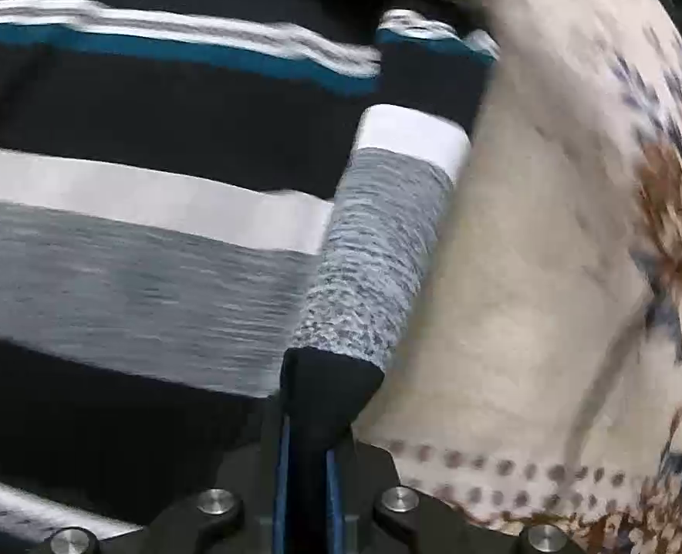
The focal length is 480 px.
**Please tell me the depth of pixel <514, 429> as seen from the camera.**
23.1 cm

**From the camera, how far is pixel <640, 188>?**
29.2 cm

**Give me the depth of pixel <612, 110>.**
30.5 cm

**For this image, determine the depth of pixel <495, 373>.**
23.6 cm

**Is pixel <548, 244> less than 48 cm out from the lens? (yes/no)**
Yes

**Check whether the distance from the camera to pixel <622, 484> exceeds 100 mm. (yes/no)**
Yes

